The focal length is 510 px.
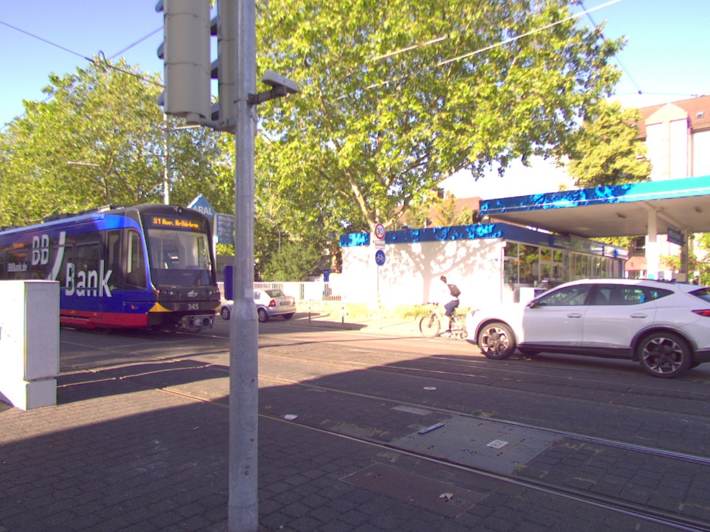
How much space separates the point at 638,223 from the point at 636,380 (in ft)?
79.8

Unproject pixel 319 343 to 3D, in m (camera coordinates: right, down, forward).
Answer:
(-0.85, 1.78, 11.92)

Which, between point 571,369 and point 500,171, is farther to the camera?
point 500,171

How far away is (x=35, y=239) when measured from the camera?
16047 mm

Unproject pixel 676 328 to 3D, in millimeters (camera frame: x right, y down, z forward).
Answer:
(4770, 913, 7831)

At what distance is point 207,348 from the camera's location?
1096 centimetres

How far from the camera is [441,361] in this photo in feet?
30.2

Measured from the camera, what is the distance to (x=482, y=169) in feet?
72.1

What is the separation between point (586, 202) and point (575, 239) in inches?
468

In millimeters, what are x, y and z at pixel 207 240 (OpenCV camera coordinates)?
(-4113, -681, 14085)

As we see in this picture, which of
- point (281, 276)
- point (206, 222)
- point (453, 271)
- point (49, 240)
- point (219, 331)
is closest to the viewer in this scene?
point (219, 331)

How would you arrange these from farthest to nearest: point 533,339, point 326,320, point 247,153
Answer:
point 326,320 > point 533,339 > point 247,153

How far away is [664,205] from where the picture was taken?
22.5 m

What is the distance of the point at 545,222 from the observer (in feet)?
91.7

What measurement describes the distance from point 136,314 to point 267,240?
47316mm

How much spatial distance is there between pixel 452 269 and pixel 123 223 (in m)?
16.8

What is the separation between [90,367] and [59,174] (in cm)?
2988

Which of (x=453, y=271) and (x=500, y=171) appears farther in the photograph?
(x=453, y=271)

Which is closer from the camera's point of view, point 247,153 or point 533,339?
point 247,153

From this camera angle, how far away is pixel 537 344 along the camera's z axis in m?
9.21

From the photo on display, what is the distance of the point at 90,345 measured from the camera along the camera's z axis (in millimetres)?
11525

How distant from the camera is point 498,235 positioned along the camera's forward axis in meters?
24.0

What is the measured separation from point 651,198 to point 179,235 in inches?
684
